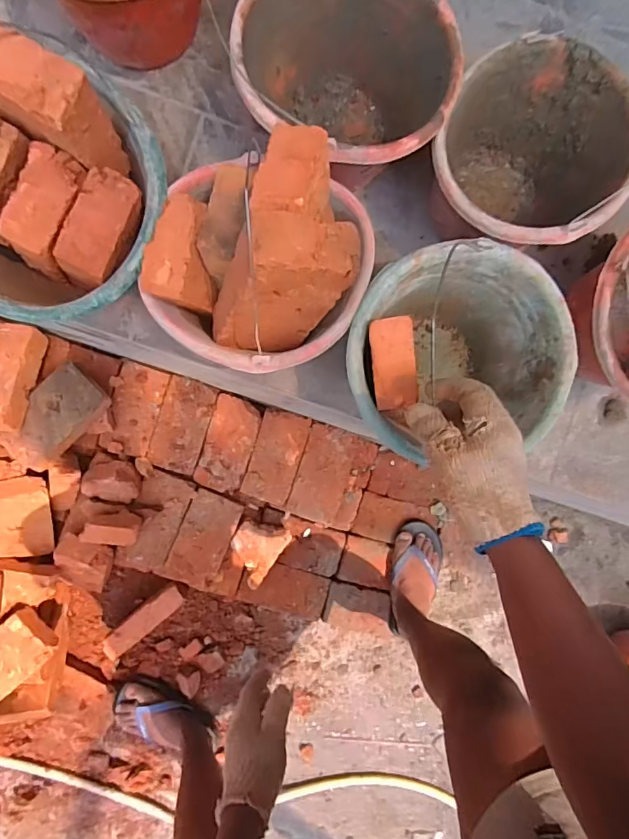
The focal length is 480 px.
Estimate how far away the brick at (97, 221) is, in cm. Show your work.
Edges: (125, 177), (73, 281)
Real size ≈ 11.9 cm
Size in pixels = √((125 - 73)² + (281 - 177)²) = 116 px
Depth = focal length × real size / size in pixels = 480 × 11.9 / 116 = 49.2 cm
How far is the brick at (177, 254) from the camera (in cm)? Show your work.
Edges: (181, 193), (181, 308)
Real size ≈ 12.4 cm
Size in pixels = 308 - 193 = 115 px
Depth = focal length × real size / size in pixels = 480 × 12.4 / 115 = 51.8 cm
